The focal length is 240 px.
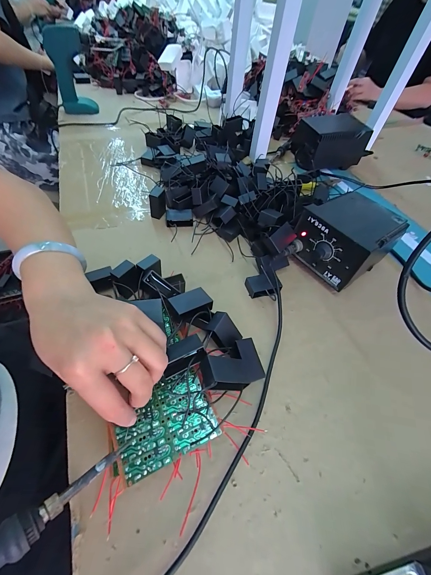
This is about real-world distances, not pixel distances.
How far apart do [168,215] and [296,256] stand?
0.236 m

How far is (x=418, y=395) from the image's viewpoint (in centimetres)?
28.7

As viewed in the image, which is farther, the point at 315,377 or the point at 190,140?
the point at 190,140

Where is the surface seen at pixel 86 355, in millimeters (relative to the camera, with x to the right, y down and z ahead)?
(-88, 46, 164)

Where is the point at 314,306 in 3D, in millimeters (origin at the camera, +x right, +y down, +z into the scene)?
(149, 29, 361)

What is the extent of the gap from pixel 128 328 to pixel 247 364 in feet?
0.468

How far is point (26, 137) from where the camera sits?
842mm

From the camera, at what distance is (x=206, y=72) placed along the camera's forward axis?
847 millimetres

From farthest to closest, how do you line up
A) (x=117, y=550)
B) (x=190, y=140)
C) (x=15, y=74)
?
(x=15, y=74)
(x=190, y=140)
(x=117, y=550)

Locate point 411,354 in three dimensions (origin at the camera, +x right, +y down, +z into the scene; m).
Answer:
(0.256, 0.087, 0.314)

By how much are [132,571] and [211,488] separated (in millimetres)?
79

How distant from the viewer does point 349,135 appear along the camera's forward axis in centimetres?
56.2

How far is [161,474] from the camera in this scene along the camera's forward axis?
22.9 cm

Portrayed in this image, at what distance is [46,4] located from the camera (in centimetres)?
140.5

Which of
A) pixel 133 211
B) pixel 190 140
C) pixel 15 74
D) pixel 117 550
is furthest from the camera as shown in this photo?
pixel 15 74

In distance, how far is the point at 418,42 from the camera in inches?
19.99

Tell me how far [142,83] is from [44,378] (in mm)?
998

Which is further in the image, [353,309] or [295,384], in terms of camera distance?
[353,309]

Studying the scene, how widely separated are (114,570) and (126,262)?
0.287 metres

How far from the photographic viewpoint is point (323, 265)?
368 millimetres

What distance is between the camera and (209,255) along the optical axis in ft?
1.338

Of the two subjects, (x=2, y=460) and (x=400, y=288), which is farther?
(x=2, y=460)

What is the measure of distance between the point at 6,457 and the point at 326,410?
14.66 inches
